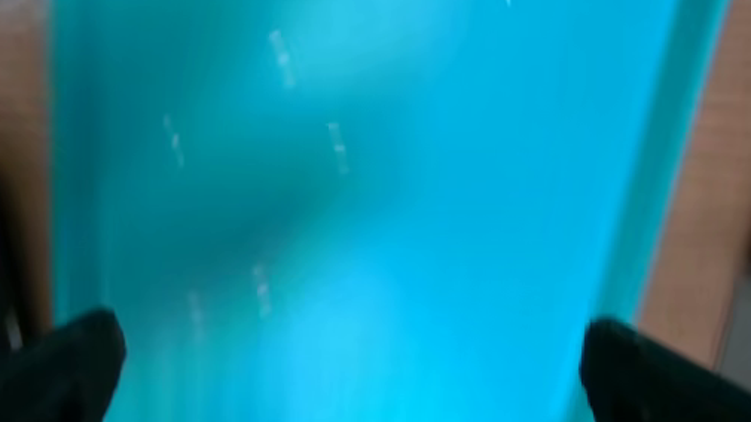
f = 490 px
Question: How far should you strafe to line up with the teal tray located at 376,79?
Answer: Right: 0.011 metres

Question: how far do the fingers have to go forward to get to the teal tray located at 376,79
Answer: 0.150 metres

